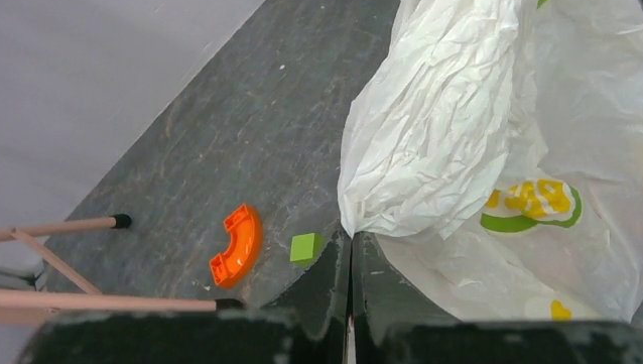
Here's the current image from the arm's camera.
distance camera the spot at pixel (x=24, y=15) Maybe 54.8 cm.
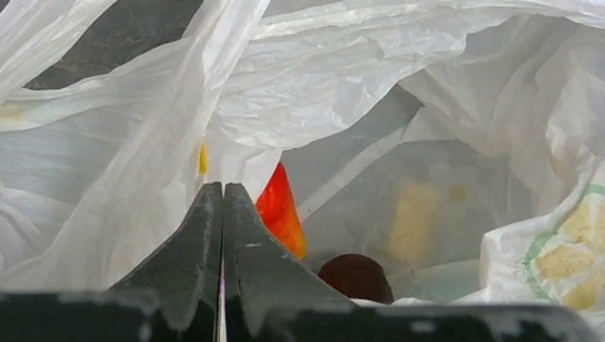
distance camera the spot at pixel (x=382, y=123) Maybe 36.5 cm.
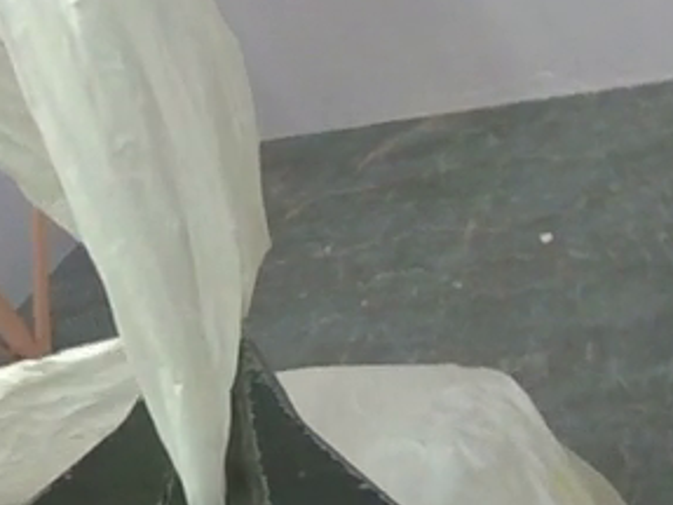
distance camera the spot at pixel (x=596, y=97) Maybe 67.8 cm.
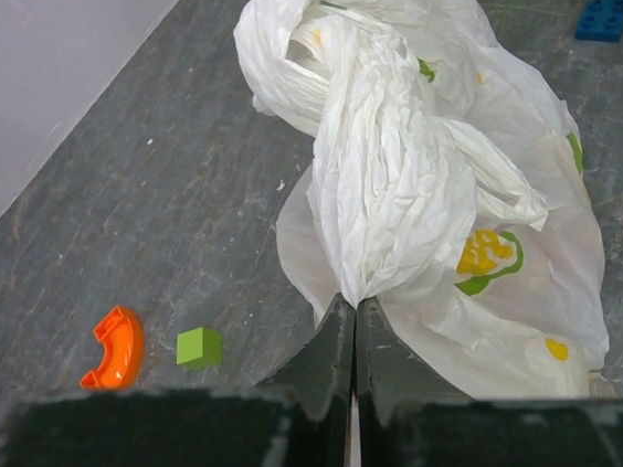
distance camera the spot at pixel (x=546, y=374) Maybe 17.4 cm.
